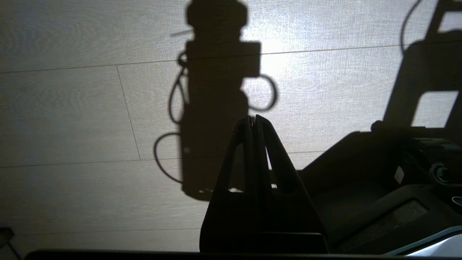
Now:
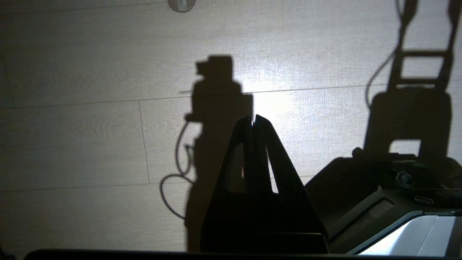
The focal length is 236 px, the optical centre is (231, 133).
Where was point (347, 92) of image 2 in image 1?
[376, 53]
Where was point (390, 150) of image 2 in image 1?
[415, 123]
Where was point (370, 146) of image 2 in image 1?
[392, 118]
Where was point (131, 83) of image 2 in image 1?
[104, 43]
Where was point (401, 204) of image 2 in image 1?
[439, 212]
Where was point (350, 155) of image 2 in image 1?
[368, 129]
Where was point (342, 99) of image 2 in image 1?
[368, 63]
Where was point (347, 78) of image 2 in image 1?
[379, 35]
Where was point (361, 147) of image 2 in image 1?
[381, 120]
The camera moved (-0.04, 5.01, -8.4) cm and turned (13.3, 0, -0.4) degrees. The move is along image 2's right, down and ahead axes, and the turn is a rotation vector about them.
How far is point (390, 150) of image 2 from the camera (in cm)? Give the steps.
Same point in image 1: (415, 123)
Lens distortion: small
Without the rotation = (415, 123) rotated by (-13.3, 0, 0.4) degrees = (418, 180)
Shift in y = 180 - 150 = 30 px
Pixels from centre = 180 - 133 = 47 px
Depth = (focal length × move down - pixels from centre × move ahead) / shift = (236 × 5.01 - 47 × (-8.4)) / 30 = (1182.36 - (-394.8)) / 30 = 1577.16 / 30 = 52.6 cm
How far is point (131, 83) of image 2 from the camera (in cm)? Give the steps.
Same point in image 1: (104, 43)
Lens distortion: small
Without the rotation = (104, 43) rotated by (-13.3, 0, 0.4) degrees = (112, 101)
Shift in x = 112 - 131 = -19 px
Pixels from centre = 112 - 231 = -119 px
Depth = (focal length × move right - pixels from centre × move ahead) / shift = (236 × (-0.04) - (-119) × (-8.4)) / (-19) = (-9.44 - 999.6) / (-19) = -1009.04 / (-19) = 53.1 cm
